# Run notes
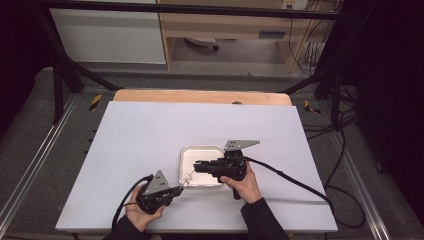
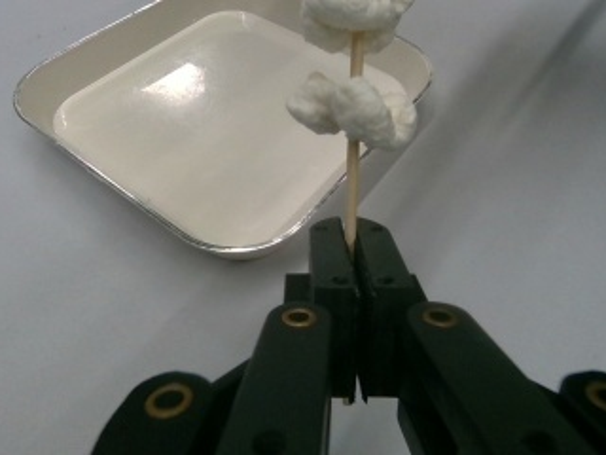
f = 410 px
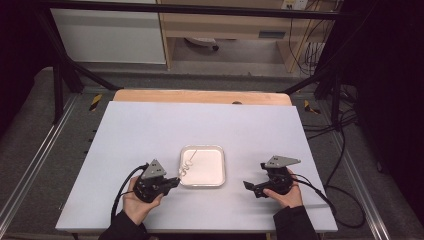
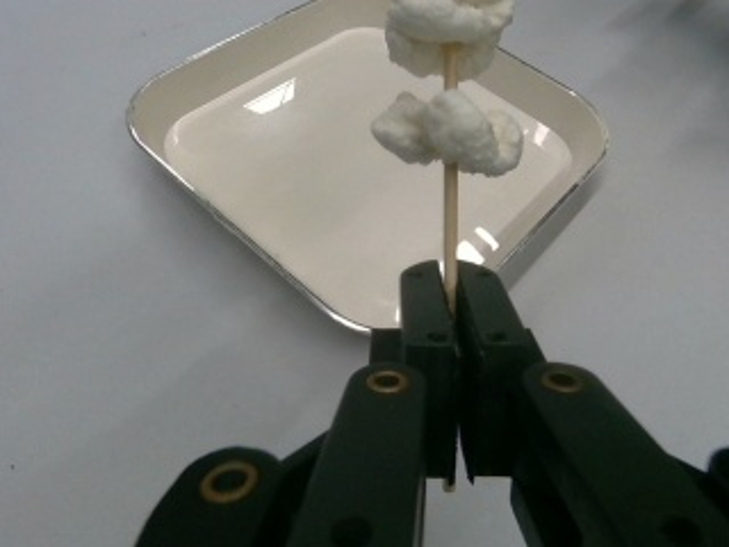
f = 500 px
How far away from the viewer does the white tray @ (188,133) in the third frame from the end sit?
The white tray @ (188,133) in the third frame from the end sits about 189 millimeters away.
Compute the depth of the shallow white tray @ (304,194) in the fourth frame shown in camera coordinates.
Approximately 192 millimeters.
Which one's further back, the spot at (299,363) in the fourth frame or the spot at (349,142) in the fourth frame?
That would be the spot at (349,142) in the fourth frame.
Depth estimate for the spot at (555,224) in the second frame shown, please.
169 millimeters.
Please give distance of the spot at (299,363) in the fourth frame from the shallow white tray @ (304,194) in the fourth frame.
Estimated: 68 millimeters.
